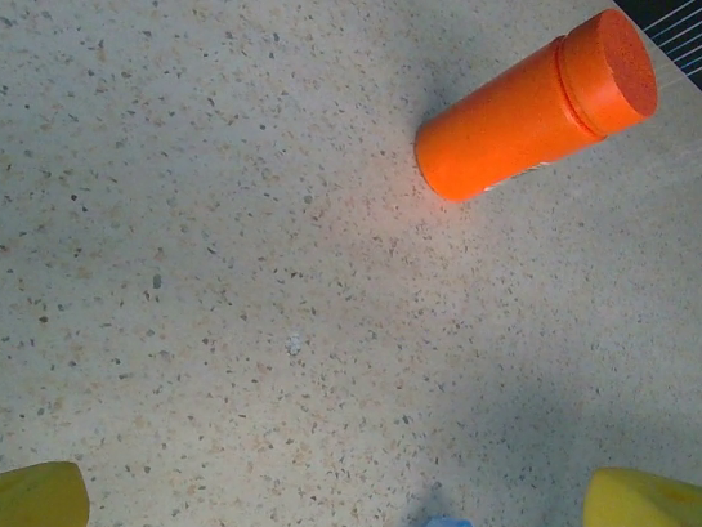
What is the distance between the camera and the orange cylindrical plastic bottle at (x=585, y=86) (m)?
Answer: Close to 0.211 m.
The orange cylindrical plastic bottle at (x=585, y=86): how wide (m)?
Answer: Probably around 0.049 m.
